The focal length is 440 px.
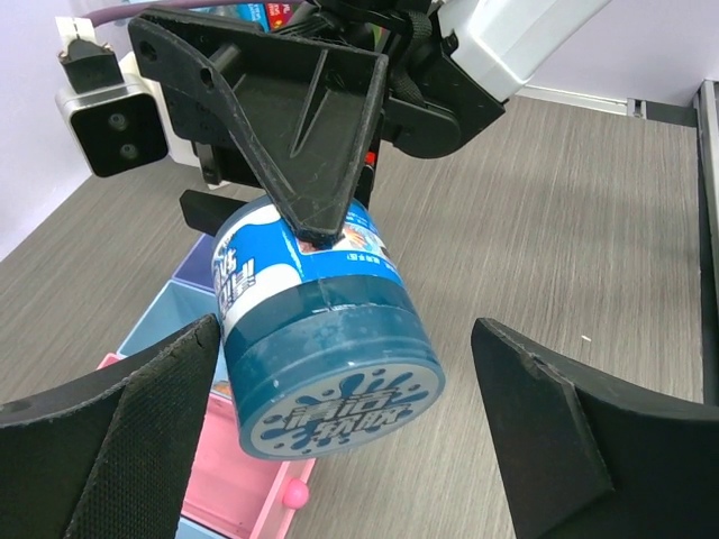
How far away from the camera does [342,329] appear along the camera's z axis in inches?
4.57

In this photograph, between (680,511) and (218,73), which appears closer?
(680,511)

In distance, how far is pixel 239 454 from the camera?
1.157 feet

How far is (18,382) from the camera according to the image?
1.316 ft

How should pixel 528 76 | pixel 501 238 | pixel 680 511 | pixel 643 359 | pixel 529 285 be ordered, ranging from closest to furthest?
pixel 680 511 < pixel 528 76 < pixel 643 359 < pixel 529 285 < pixel 501 238

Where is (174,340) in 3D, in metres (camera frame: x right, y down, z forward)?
(-0.050, 0.018, 0.117)

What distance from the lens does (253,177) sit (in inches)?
9.49

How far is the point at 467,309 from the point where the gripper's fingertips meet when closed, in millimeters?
296

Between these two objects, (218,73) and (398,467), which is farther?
(398,467)

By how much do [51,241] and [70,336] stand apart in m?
0.139

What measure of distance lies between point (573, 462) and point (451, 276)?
1.204 ft

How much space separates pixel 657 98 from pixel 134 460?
2.631ft

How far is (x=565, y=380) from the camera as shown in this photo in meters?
0.091

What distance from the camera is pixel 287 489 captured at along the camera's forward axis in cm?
29.4

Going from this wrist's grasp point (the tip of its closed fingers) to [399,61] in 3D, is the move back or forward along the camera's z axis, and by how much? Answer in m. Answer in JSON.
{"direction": "forward", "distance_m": 0.098}

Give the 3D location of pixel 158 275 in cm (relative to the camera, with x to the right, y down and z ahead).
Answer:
(-21.3, 0.4, 46.5)

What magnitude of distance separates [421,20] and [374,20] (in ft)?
0.089

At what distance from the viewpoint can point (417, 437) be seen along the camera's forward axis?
0.358 m

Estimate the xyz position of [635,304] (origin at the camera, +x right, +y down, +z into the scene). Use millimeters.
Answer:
(263, 31, 418)

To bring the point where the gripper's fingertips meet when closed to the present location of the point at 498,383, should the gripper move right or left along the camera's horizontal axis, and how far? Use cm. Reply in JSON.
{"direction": "right", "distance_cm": 4.2}

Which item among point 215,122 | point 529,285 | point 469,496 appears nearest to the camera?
point 215,122

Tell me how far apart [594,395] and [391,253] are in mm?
390

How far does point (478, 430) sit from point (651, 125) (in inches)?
18.74

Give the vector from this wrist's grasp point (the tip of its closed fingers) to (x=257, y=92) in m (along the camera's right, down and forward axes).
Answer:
(-0.037, -0.088, 0.021)

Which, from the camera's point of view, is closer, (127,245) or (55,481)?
(55,481)

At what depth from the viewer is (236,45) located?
0.558 ft

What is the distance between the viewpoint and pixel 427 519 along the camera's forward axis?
0.324 m
